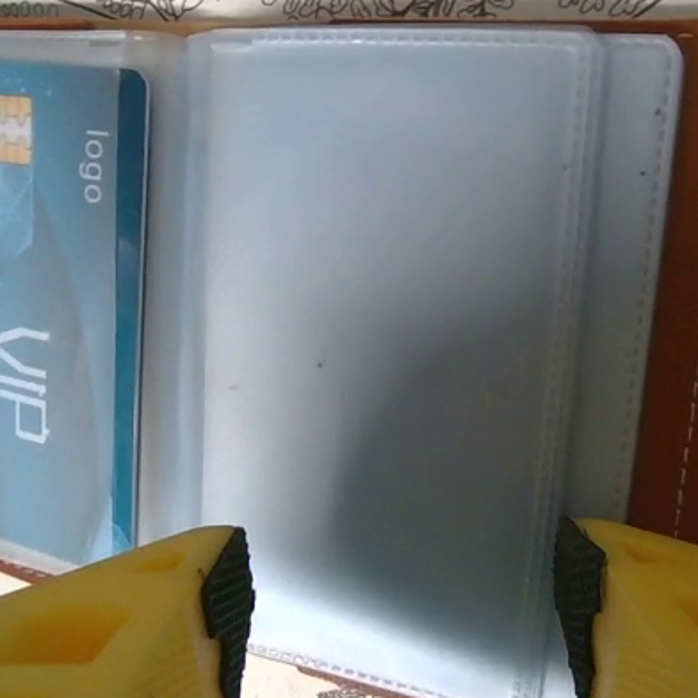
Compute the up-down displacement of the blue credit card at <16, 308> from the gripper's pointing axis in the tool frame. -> Roughly 0.019 m up.
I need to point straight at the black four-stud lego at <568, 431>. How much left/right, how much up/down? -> This photo doesn't show any black four-stud lego.
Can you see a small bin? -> no
